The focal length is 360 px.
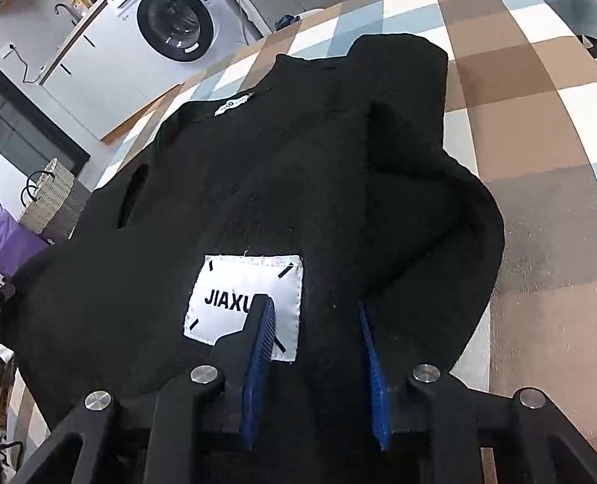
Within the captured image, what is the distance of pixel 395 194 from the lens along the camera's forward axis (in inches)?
5.90

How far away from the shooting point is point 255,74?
0.419 metres

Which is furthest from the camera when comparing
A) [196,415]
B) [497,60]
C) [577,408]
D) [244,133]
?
[244,133]

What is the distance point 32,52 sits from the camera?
2233 millimetres

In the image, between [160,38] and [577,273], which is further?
[160,38]

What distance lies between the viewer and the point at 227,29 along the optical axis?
5.575 ft

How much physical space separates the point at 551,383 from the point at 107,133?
11.435 ft

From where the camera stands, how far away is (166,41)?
178.7 cm

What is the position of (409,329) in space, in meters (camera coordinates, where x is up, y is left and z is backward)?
(-0.034, -0.042, -0.129)

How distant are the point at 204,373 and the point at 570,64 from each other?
272 mm

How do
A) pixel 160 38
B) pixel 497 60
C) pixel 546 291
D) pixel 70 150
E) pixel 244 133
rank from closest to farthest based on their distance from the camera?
pixel 546 291 → pixel 497 60 → pixel 244 133 → pixel 160 38 → pixel 70 150

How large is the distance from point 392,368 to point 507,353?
0.073 metres

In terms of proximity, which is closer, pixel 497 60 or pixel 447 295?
pixel 447 295

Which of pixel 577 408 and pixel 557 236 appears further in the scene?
pixel 557 236

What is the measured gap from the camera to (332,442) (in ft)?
0.321

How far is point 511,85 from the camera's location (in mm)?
186

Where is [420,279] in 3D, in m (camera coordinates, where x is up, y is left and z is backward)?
(-0.016, -0.050, -0.138)

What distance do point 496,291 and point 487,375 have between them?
3.7 centimetres

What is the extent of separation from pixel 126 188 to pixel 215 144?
151 millimetres

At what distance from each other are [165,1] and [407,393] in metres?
2.221

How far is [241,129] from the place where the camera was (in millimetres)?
296

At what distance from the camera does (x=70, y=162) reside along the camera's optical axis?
2.690 m

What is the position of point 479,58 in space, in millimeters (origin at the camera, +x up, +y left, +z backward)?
(138, -137, -216)
